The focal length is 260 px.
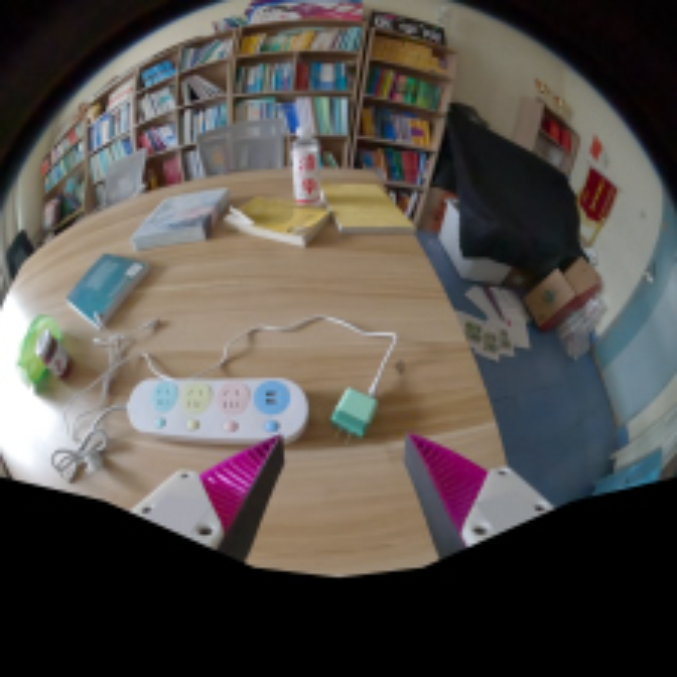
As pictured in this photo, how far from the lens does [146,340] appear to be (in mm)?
334

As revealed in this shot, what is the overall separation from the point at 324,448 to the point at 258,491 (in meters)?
0.188

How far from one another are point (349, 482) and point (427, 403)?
14.2 centimetres

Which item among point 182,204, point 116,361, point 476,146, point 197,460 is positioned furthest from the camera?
point 476,146

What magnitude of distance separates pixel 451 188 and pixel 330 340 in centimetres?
187.2

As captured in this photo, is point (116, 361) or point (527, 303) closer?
point (116, 361)

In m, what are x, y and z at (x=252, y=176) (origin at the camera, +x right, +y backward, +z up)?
(-0.295, -0.741, 0.547)

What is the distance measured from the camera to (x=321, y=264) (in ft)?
1.533

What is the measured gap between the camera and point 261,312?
387mm

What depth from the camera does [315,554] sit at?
0.666 feet

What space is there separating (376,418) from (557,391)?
61.76 inches

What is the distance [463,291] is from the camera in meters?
1.547

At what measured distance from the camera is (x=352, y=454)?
10.89 inches

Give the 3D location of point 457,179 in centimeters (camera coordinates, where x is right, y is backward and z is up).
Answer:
(77.2, -136.2, 102.9)

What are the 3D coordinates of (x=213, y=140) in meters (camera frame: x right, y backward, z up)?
(-0.618, -0.896, 0.968)

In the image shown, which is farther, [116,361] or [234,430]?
[116,361]

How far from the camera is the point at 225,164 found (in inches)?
40.23

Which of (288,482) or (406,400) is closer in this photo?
(288,482)

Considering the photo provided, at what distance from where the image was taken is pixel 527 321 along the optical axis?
4.828 ft

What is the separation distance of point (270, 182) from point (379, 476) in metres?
0.817

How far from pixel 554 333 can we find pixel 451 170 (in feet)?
4.630

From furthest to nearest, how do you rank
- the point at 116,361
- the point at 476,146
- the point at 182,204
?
the point at 476,146 → the point at 182,204 → the point at 116,361

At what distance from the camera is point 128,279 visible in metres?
0.386
